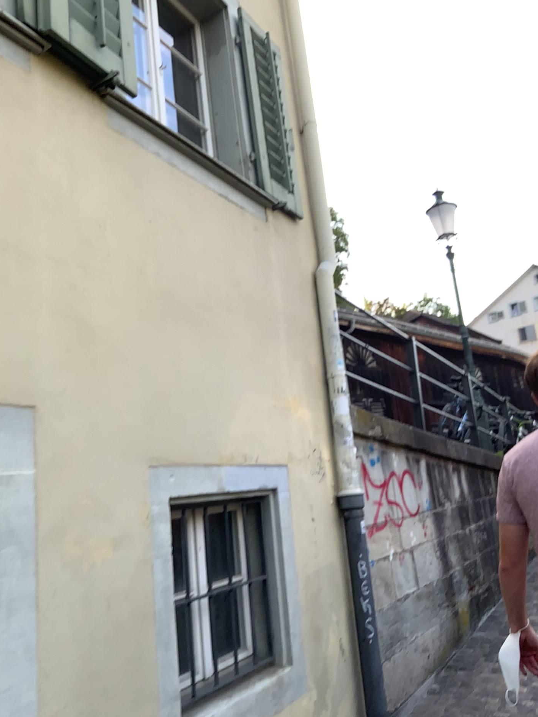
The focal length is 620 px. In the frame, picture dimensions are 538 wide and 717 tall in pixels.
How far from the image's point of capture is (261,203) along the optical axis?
11.2 ft

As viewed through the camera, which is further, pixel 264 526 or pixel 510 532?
pixel 264 526

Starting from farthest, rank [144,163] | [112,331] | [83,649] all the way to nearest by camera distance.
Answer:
1. [144,163]
2. [112,331]
3. [83,649]

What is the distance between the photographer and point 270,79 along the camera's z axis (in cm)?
372

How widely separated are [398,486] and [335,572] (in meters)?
1.36

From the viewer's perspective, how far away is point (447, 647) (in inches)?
187

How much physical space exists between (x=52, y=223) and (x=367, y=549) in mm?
2522

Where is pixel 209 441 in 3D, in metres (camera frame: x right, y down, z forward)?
(-0.25, 0.35, 2.59)

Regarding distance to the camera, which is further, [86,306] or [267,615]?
[267,615]

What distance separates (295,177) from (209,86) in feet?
2.38

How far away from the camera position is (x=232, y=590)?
2.79 m

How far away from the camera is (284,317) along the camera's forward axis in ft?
11.2

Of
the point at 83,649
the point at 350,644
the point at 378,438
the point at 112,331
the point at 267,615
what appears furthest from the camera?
the point at 378,438

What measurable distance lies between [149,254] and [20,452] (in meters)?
1.01

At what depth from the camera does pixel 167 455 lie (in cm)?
233

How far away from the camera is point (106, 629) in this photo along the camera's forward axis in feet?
6.31

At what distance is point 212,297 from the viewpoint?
2.81 m

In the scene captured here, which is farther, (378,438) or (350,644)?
(378,438)

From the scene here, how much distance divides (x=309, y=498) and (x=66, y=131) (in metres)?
2.06

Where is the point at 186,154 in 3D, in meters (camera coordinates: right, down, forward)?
(-0.38, -0.94, 2.82)

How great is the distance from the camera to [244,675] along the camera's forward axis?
104 inches

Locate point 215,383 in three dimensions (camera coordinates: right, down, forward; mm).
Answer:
(-235, 111, 2699)

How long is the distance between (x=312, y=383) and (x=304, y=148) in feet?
5.15
